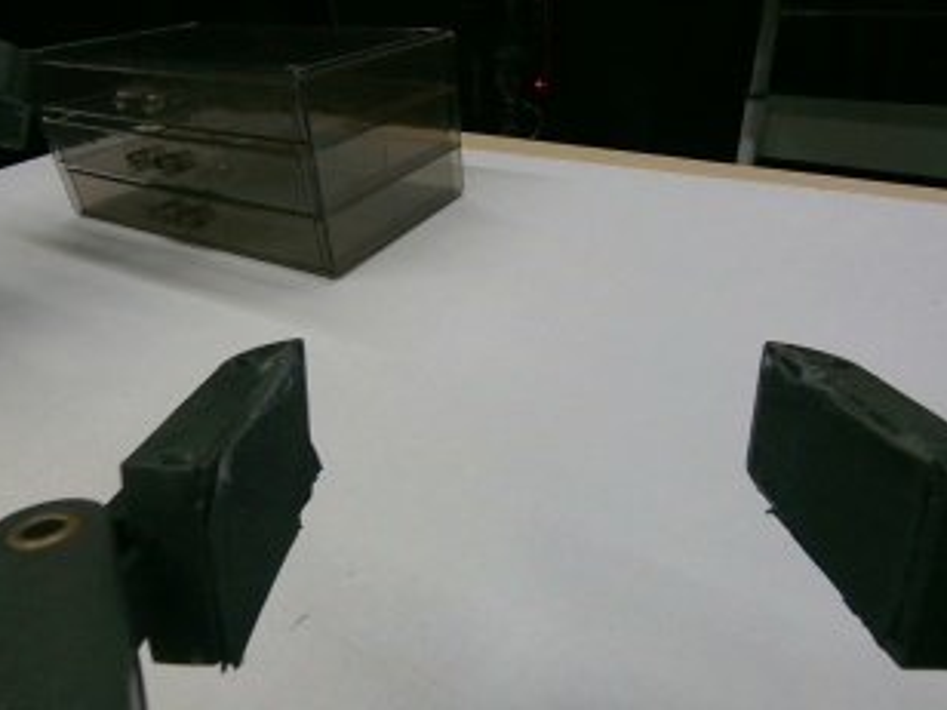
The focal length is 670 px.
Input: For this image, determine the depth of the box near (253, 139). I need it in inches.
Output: Approximately 13.0 inches
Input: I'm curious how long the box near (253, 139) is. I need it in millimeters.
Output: Approximately 258 millimeters
